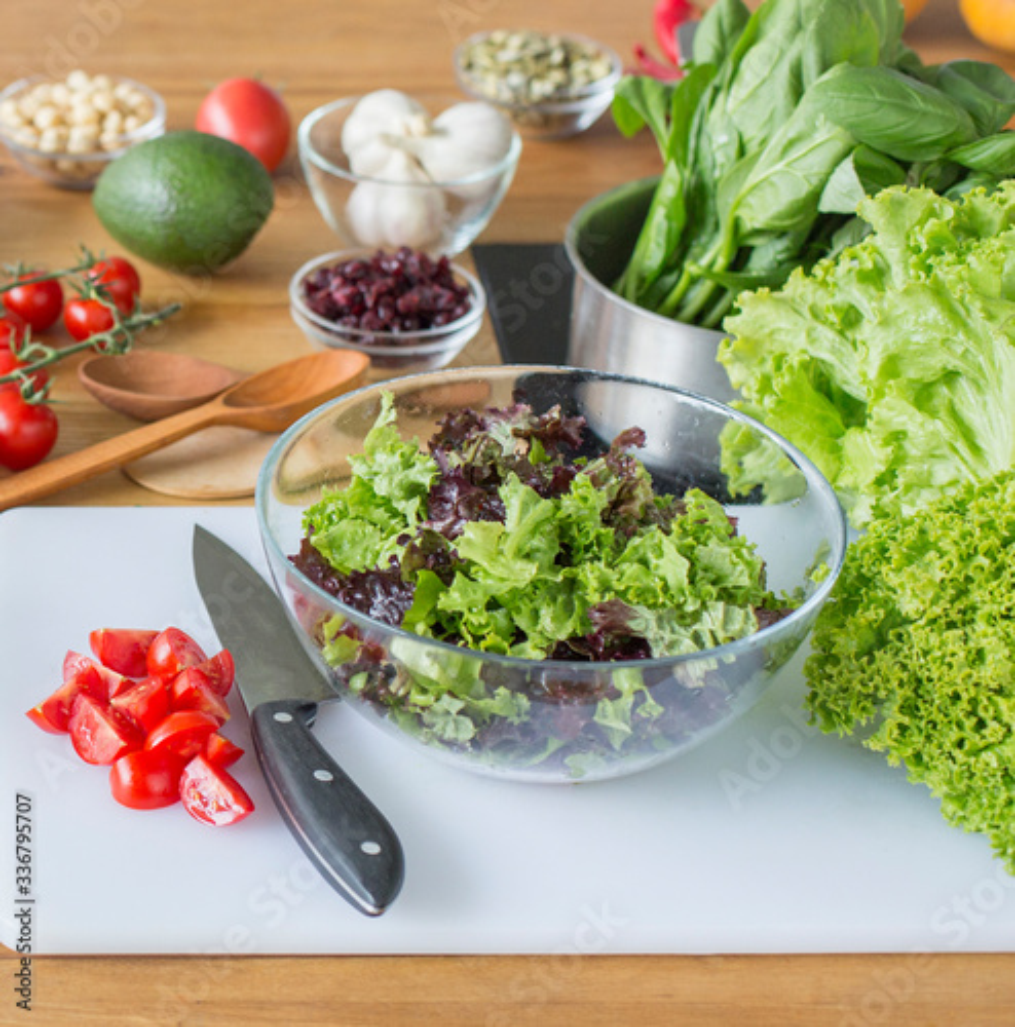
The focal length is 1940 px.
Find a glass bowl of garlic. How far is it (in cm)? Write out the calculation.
Pixel: (407, 169)
Edge pixels: (301, 163), (512, 177)
Apparent size = √((512 - 301)² + (177 - 163)²) = 211 px
Physical size ≈ 12.1 cm
Depth = focal length · physical size / apparent size = 1940 · 12.1 / 211 = 111.3 cm
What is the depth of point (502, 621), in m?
0.71
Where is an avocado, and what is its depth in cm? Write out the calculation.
Pixel: (185, 200)
Edge pixels: (93, 202), (274, 200)
Apparent size = √((274 - 93)² + (202 - 200)²) = 181 px
Physical size ≈ 9.7 cm
Depth = focal length · physical size / apparent size = 1940 · 9.7 / 181 = 104.0 cm
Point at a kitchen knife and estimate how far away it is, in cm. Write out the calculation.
Pixel: (288, 734)
Edge pixels: (198, 524), (379, 915)
Apparent size = √((379 - 198)² + (915 - 524)²) = 431 px
Physical size ≈ 16.0 cm
Depth = focal length · physical size / apparent size = 1940 · 16.0 / 431 = 72.0 cm
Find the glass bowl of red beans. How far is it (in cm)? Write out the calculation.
Pixel: (389, 307)
Edge pixels: (290, 294), (481, 319)
Apparent size = √((481 - 290)² + (319 - 294)²) = 193 px
Physical size ≈ 10.1 cm
Depth = focal length · physical size / apparent size = 1940 · 10.1 / 193 = 101.5 cm
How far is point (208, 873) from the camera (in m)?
0.71
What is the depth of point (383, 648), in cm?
69.8
